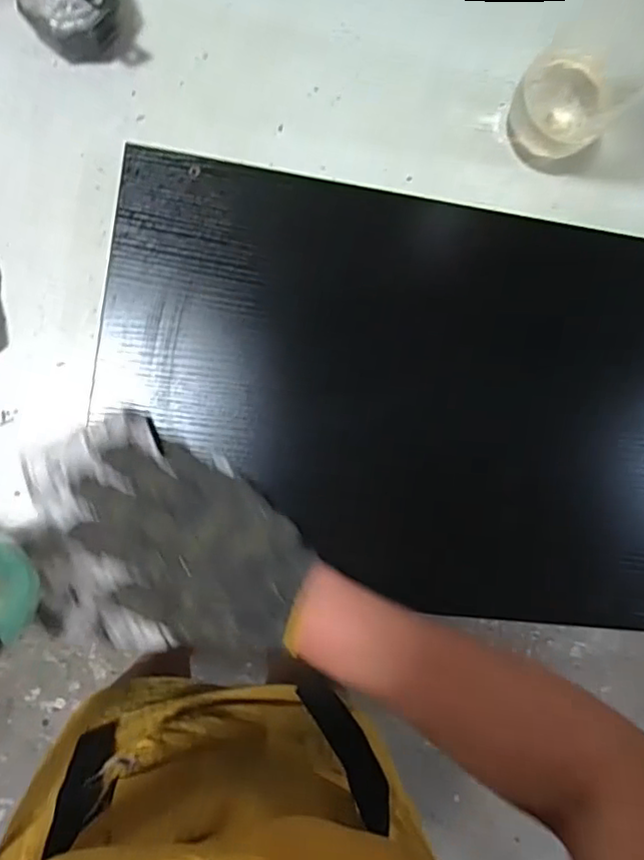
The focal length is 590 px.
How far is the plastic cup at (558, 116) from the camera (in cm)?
46.9
